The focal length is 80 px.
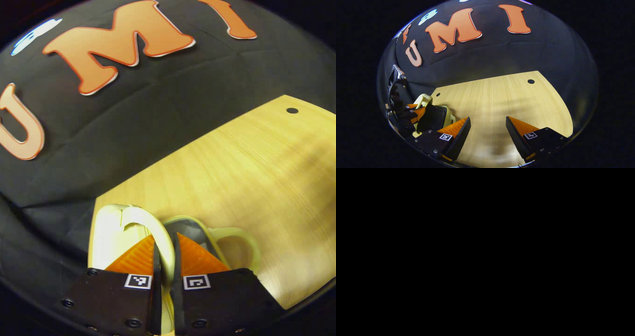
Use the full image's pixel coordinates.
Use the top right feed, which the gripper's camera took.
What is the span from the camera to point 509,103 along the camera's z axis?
393 mm

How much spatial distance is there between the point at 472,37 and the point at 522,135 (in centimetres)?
51.0

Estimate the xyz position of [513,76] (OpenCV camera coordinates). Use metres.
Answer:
(0.222, -0.082, 0.565)

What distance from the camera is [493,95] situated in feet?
1.538

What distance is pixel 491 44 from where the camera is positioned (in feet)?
1.286

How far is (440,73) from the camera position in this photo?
0.565 m

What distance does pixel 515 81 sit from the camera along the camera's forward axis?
516mm

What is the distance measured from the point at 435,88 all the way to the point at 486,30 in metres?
0.819

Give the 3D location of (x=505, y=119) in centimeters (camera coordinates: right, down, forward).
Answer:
(9.3, 18.5, 32.3)

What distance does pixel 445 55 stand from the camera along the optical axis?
44.5cm

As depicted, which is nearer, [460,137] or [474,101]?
[460,137]

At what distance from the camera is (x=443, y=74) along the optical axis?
58.0cm

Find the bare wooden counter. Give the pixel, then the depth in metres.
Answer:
(499,97), 0.441 metres

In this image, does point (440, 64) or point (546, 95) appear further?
point (440, 64)

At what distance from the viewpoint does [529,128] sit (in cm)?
8.7

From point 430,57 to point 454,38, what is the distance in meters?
0.266

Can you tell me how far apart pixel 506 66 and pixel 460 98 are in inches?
17.05
